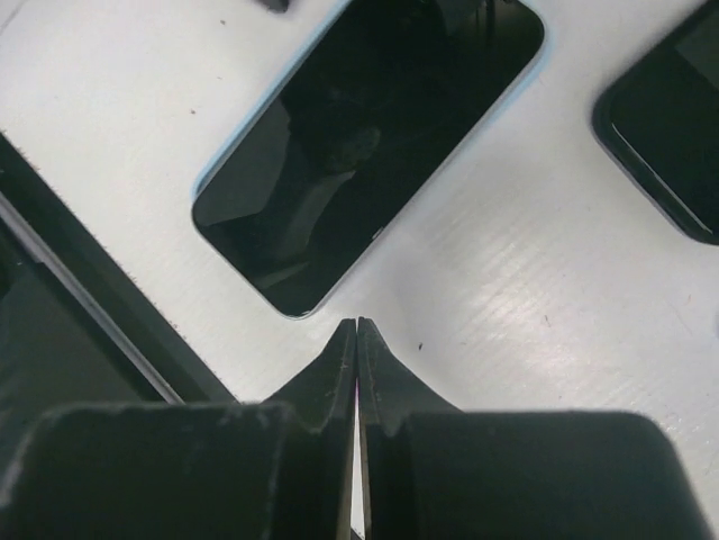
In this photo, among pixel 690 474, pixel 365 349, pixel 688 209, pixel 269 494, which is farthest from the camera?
pixel 690 474

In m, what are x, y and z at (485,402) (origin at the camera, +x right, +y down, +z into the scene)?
(0.057, 0.059, 0.194)

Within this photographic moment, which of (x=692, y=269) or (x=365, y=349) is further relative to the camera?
(x=692, y=269)

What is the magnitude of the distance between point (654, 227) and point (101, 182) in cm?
24.9

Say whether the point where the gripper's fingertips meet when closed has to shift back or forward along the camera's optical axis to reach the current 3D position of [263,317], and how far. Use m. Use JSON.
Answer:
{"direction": "forward", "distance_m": 0.055}

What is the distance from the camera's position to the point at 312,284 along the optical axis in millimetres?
191

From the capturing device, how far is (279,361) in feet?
0.674

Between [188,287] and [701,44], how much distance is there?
231 millimetres

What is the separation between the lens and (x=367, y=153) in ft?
0.592

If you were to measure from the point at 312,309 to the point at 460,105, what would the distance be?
105mm

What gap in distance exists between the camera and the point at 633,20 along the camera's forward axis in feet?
0.551

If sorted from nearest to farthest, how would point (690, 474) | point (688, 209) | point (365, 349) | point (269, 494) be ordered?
point (269, 494) < point (365, 349) < point (688, 209) < point (690, 474)

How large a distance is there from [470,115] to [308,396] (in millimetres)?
137

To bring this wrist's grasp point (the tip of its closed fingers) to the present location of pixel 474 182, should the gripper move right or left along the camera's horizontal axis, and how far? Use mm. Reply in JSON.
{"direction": "right", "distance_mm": 50}

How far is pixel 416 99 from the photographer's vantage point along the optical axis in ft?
0.576

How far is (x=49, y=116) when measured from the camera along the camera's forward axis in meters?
0.211

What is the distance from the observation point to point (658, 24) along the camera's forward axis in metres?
0.167

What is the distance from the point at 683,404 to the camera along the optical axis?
0.184 m

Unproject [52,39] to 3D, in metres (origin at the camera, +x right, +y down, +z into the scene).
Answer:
(-0.144, -0.108, 0.206)

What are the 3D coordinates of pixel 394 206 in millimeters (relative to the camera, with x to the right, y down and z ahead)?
(15, -26, 181)

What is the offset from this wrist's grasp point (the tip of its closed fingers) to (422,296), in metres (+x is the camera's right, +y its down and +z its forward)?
(0.030, -0.006, 0.043)

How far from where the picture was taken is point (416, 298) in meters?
0.193

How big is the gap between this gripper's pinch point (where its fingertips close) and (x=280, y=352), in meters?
0.069

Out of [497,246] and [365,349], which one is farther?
[497,246]

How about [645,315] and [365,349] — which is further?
[645,315]

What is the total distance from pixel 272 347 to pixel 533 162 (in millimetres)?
141
